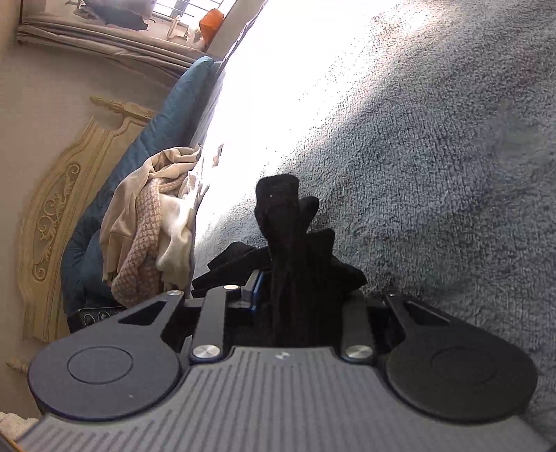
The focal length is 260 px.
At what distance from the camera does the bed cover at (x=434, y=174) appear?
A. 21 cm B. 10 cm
B.
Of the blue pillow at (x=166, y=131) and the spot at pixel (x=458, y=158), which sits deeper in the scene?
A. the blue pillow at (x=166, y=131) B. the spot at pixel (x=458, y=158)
A.
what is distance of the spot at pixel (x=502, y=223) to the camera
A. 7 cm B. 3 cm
A.
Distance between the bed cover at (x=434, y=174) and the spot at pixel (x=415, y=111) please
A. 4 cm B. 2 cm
A.
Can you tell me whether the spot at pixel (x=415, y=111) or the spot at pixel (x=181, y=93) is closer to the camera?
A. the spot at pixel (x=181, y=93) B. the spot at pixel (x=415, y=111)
B.
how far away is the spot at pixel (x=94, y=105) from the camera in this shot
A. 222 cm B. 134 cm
B.
